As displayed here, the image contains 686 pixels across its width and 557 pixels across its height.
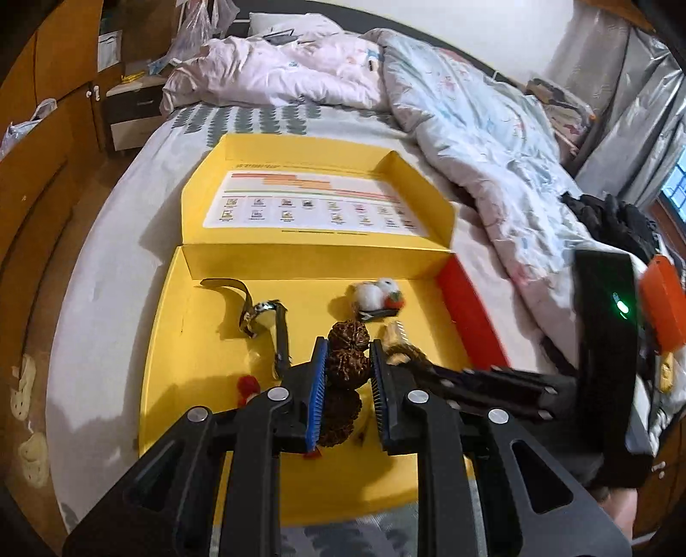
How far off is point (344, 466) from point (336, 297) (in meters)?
0.180

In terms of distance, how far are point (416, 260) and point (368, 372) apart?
0.239 m

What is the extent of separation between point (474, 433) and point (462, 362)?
9.35 inches

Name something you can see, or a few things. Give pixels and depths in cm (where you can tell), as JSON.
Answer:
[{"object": "big-bead brown bracelet", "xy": [346, 364]}, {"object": "rumpled quilt", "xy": [471, 128], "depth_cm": 84.8}, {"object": "open yellow box", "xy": [179, 325], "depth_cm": 22.7}]

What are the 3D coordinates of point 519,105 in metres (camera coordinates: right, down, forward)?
(0.999, -0.999, 1.022)

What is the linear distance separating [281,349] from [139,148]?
147.9 centimetres

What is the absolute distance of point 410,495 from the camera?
0.560 feet

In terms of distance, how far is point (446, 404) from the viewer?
7.2 centimetres

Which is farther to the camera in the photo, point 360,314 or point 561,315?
point 561,315

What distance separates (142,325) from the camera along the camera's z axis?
211 mm

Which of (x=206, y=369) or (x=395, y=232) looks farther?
(x=395, y=232)

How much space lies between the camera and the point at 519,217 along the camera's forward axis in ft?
1.373

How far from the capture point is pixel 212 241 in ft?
0.805

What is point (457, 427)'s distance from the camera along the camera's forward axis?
61mm

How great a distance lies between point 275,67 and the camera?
1.771 feet

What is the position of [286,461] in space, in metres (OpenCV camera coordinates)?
(-0.048, 0.150, 0.178)

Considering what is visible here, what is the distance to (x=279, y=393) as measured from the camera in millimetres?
79

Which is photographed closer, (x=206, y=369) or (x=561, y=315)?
(x=206, y=369)
